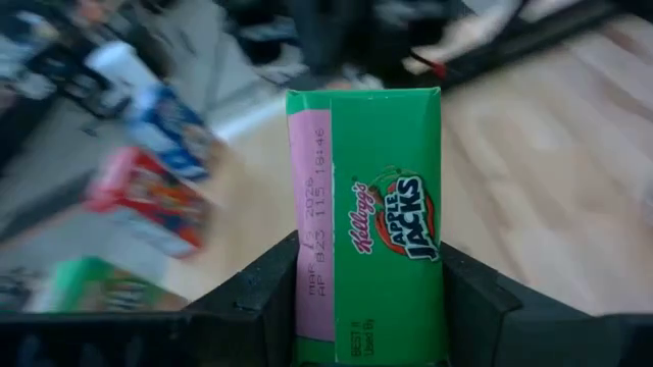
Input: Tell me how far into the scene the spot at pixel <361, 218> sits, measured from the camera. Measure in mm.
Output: 79
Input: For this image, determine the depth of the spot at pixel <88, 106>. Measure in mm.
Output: 3498
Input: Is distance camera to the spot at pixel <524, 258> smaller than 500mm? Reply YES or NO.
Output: YES
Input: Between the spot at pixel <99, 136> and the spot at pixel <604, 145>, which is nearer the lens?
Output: spot at pixel <604, 145>
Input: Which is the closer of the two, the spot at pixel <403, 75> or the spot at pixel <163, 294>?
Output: spot at pixel <163, 294>
